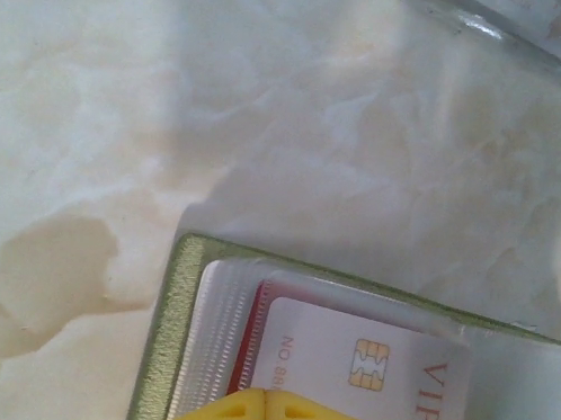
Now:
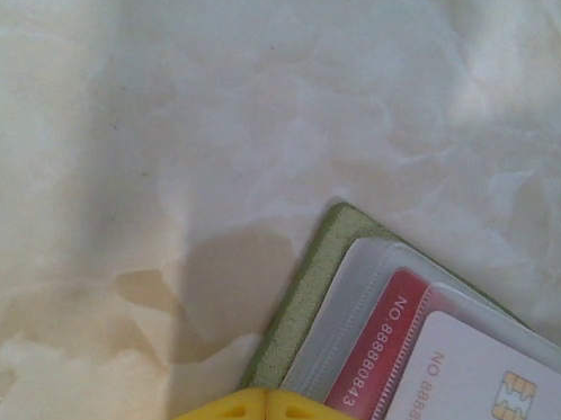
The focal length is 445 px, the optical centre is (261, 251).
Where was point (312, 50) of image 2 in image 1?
[82, 34]
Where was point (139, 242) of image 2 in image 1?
out of view
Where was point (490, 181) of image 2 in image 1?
[325, 115]
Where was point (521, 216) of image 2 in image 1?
[370, 141]
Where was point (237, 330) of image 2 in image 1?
[66, 315]
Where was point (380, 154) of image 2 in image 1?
[186, 117]
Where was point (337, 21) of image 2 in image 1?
out of view
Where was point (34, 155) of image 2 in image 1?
out of view
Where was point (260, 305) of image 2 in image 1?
[86, 287]
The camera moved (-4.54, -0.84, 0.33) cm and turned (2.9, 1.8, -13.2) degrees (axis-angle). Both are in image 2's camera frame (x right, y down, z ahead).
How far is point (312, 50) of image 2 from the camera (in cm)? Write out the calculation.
Match in image 1: (82, 34)
Lens distortion: small
Corrected for the turn = (82, 34) rotated by (-2.9, -1.8, 13.2) degrees = (122, 23)
Parallax in x = 122 - 312 = -190 px
Pixels from centre = 122 - 261 = -139 px
Depth = (focal length * move right - pixels from centre * move ahead) / parallax = (445 * (-4.54) - (-139) * 0.33) / (-190) = (-2020.3 - (-45.87)) / (-190) = -1974.43 / (-190) = 10.4 cm
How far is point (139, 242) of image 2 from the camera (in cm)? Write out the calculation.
Match in image 1: out of view, so can't triangulate
Depth by eye: about 8.6 cm
